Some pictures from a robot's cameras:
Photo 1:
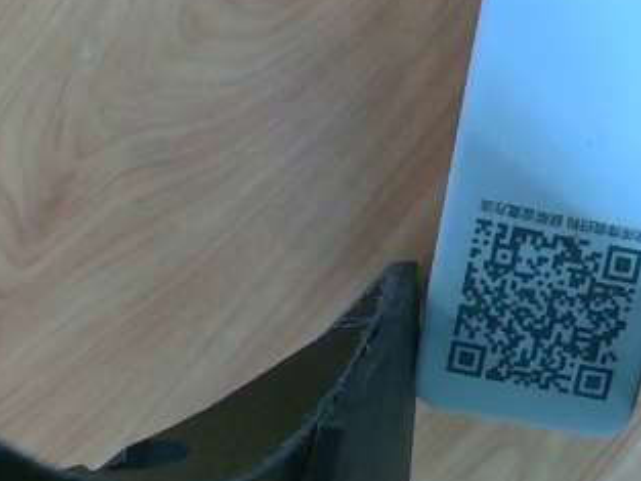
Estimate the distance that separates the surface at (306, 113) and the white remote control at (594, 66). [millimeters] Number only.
51

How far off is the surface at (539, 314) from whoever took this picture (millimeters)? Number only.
115

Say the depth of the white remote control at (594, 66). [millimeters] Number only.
116

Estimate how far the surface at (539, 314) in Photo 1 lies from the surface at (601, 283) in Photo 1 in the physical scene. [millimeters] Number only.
16

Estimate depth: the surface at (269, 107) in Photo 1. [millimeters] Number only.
150

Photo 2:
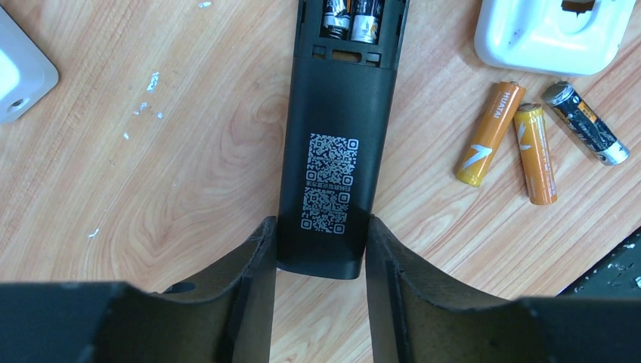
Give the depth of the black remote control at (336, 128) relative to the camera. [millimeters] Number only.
121

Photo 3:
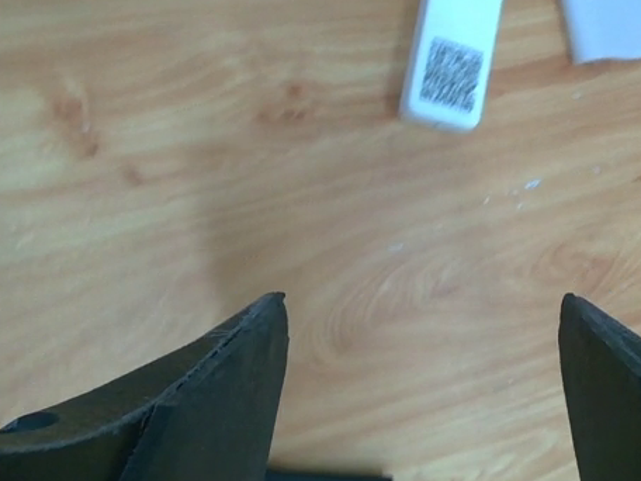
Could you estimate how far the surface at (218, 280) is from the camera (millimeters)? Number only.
278

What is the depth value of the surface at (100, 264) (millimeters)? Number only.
272

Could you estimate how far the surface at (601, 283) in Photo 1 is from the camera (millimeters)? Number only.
124

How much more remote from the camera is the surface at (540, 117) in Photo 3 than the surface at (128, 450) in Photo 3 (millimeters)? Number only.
224

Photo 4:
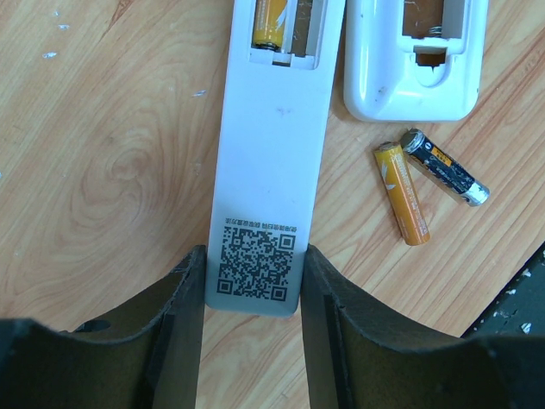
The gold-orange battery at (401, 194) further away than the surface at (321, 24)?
yes

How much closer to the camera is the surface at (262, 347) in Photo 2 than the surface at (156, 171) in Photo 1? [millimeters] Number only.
65

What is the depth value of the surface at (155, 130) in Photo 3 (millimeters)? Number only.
274

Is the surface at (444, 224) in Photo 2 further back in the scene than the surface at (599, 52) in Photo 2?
yes

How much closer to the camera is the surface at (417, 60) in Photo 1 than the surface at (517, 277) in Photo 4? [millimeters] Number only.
34

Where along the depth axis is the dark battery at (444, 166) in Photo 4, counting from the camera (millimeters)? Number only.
151

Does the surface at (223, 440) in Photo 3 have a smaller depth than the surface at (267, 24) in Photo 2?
yes

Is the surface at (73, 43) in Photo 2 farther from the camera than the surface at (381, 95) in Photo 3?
no

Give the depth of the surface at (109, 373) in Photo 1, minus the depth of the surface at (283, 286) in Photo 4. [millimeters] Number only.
39

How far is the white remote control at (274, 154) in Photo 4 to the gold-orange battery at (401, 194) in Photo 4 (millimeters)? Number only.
59

